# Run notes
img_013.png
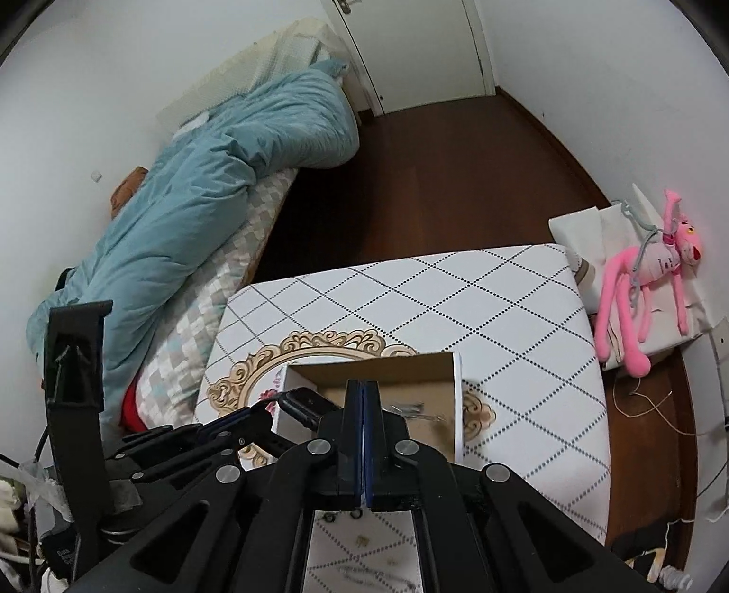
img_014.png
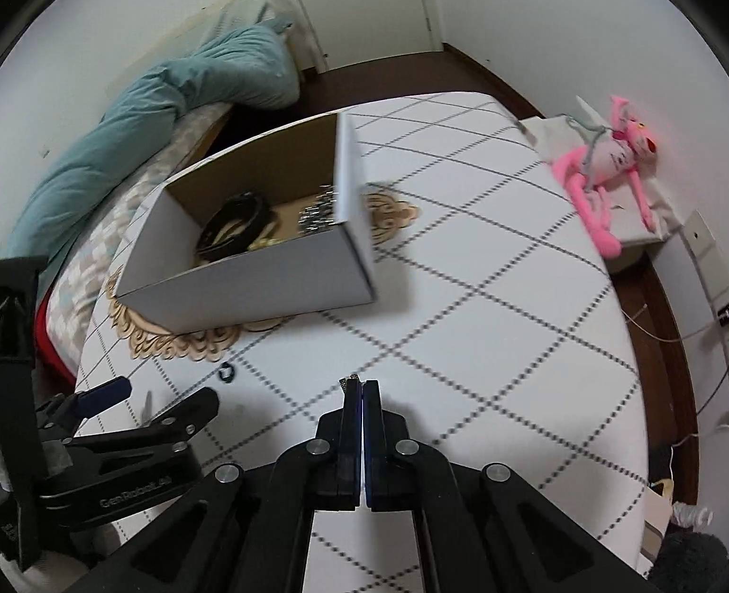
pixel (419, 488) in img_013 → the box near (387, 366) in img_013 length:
8.6 inches
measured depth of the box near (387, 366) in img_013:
11.0 inches
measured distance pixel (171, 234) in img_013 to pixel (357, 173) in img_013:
45.7 inches
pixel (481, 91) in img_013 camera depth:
63.1 inches
